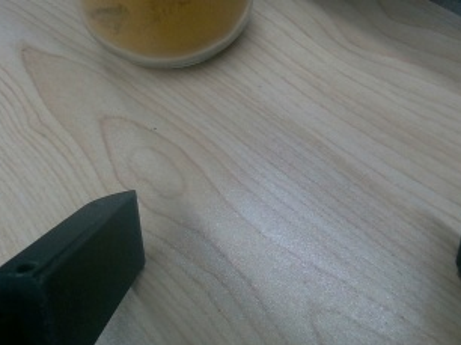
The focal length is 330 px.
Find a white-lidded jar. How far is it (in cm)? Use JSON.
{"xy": [163, 33], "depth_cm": 10.1}
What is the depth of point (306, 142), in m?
0.104
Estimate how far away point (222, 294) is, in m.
0.083
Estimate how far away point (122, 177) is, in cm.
9.9
